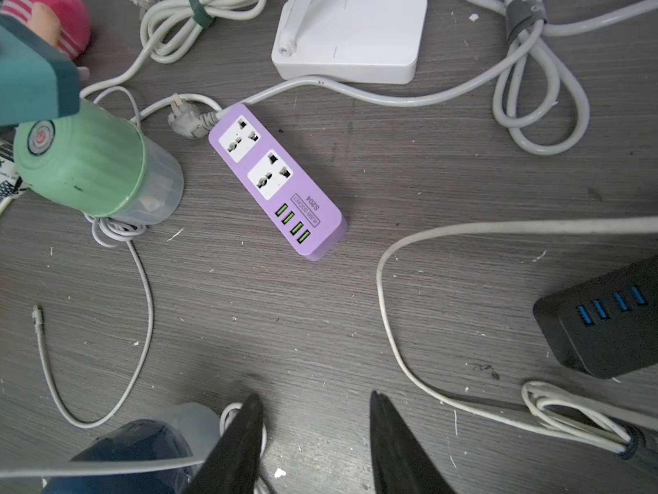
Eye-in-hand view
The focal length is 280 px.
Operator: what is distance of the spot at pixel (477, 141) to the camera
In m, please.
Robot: ~0.244 m.
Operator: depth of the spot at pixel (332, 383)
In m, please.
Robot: ~0.241 m.
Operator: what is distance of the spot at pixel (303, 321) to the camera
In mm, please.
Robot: ~255 mm.
